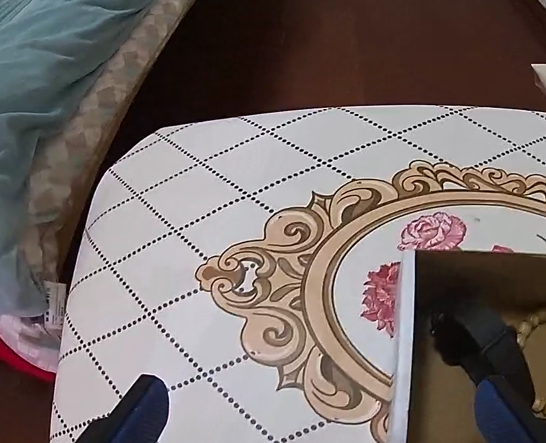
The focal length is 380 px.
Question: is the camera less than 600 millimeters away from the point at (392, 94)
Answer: Nope.

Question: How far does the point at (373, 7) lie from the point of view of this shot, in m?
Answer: That's 1.265 meters.

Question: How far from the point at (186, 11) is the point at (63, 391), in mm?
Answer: 712 millimeters or so.

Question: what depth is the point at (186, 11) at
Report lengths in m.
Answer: About 0.685 meters from the camera.

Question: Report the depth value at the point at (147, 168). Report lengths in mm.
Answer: Depth: 341 millimeters.

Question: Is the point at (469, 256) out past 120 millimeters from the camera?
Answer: Yep.

